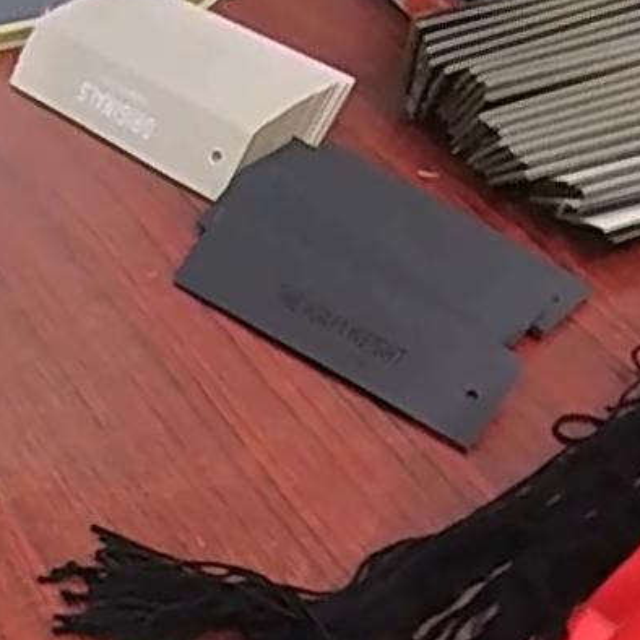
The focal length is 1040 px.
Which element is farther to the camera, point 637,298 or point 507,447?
point 637,298

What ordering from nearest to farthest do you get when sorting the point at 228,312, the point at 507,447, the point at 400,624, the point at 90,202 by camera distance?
the point at 400,624 → the point at 507,447 → the point at 228,312 → the point at 90,202

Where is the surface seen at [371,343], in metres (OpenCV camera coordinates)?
(0.017, 0.008, 0.364)

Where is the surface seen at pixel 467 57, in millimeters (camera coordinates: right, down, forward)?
(56, -102, 431)

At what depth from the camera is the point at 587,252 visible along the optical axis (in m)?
0.416

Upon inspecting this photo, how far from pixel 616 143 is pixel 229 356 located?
17.7 centimetres

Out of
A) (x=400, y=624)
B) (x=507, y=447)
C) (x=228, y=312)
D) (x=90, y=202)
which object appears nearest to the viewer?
(x=400, y=624)

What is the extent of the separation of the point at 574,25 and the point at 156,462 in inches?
10.28

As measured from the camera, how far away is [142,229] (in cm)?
41.3

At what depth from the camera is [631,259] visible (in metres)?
0.415

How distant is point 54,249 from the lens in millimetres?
397

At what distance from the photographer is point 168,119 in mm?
433

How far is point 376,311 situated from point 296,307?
0.092 feet

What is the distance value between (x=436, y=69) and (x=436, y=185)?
0.047m

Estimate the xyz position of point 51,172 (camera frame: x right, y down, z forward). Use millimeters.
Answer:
(-113, -62, 435)

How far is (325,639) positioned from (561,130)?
0.234 metres

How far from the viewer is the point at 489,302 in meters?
0.379

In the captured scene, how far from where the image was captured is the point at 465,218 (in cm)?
42.3

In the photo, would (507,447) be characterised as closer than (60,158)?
Yes

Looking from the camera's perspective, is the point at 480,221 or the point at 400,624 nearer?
the point at 400,624

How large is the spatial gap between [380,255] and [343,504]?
10.5cm

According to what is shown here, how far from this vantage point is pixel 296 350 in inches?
14.43

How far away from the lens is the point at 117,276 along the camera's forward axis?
390mm
